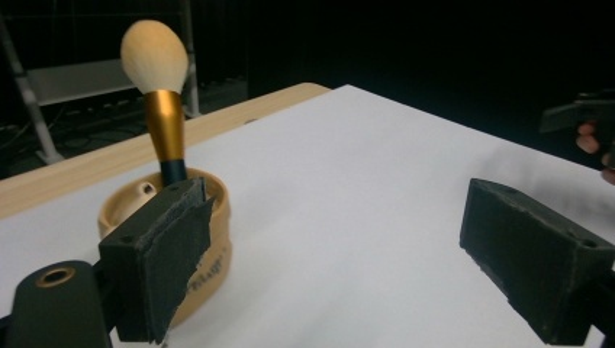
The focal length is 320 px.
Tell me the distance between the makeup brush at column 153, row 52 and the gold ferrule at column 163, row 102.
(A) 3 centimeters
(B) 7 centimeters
(A)

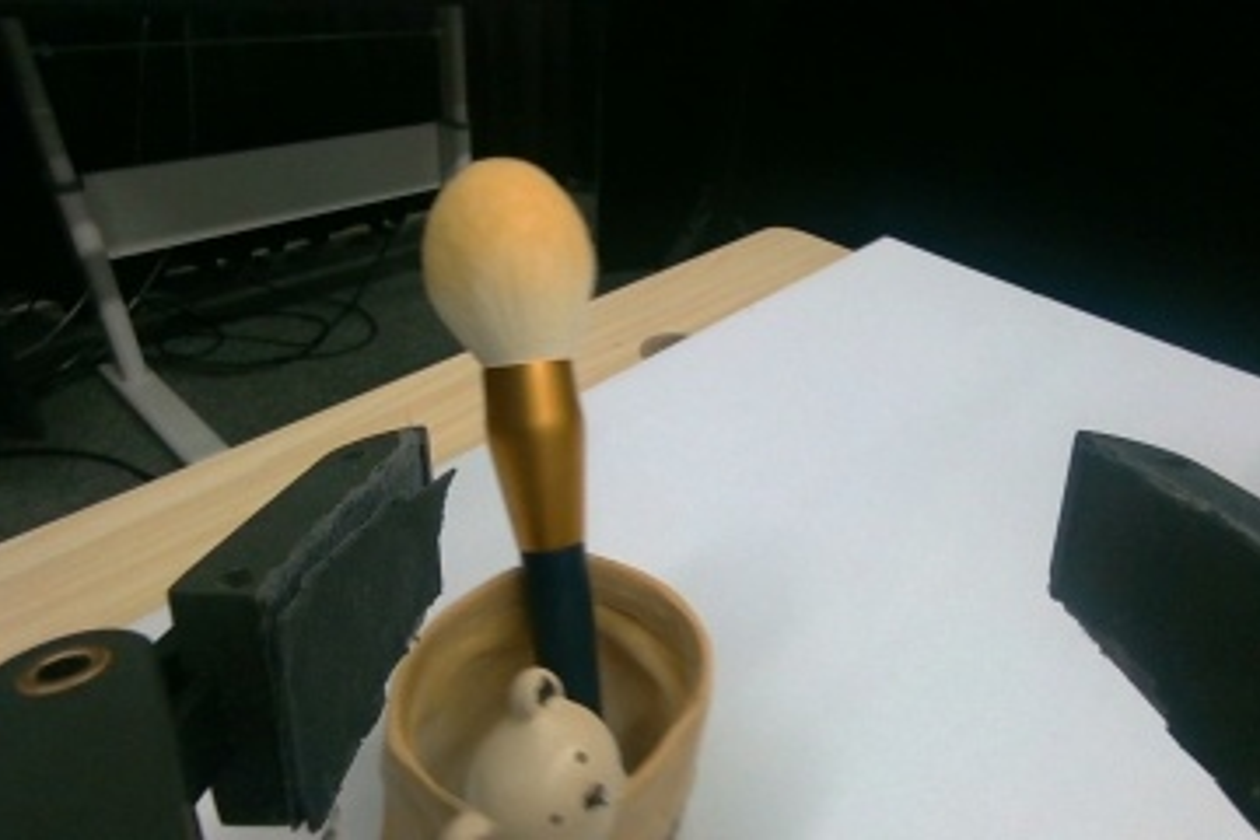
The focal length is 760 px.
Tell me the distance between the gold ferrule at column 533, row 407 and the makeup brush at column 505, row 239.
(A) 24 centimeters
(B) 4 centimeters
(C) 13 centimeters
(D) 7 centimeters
(B)

